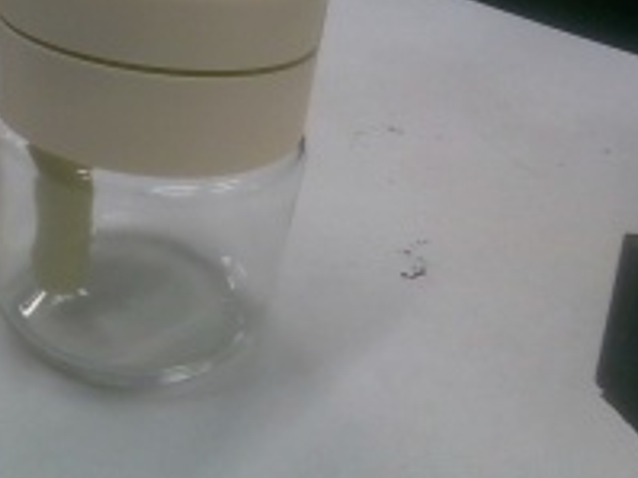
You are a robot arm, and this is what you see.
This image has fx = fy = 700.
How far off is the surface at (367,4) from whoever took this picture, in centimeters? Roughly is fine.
57

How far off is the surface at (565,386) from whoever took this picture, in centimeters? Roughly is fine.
24

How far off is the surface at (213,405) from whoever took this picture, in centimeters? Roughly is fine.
19

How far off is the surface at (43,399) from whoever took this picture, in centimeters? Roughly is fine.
18

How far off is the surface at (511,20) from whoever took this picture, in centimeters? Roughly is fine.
62

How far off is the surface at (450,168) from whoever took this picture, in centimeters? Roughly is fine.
35

